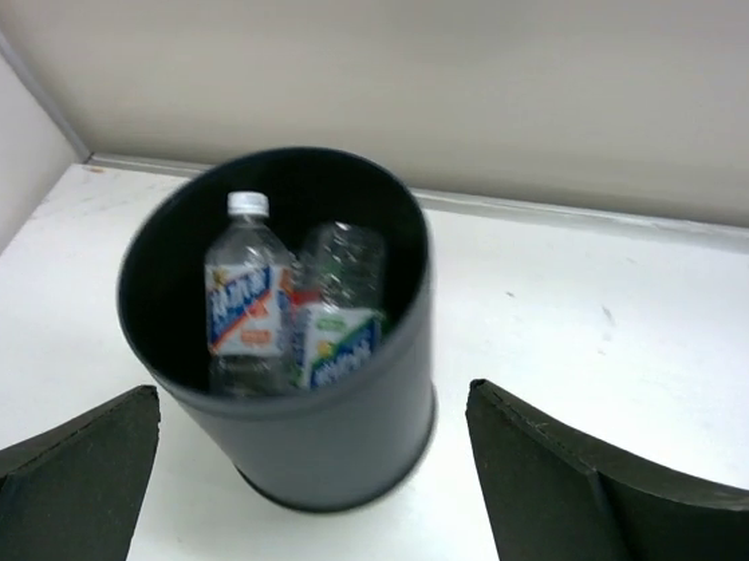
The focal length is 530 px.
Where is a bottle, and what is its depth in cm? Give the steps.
Pixel: (249, 264)
Edge pixels: (207, 294), (290, 294)
Apparent span = 290 - 207 = 83 px
Actual span ≈ 6.5 cm
Distance = focal length · actual span / apparent span = 530 · 6.5 / 83 = 41.5 cm
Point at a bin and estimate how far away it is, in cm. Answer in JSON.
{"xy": [332, 447], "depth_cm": 38.3}
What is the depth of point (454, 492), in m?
0.51
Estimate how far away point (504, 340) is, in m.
0.59
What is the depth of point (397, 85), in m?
0.64
